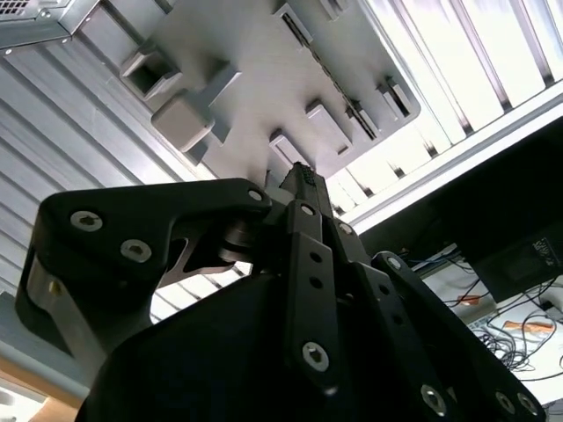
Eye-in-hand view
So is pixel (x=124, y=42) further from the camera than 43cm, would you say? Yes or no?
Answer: no
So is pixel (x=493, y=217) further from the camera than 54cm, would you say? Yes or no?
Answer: yes
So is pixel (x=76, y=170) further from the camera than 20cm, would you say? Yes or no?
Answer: yes
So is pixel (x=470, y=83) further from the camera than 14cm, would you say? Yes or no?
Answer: yes
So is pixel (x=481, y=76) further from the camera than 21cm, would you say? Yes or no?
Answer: yes
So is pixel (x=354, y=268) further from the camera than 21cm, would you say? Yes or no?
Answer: no
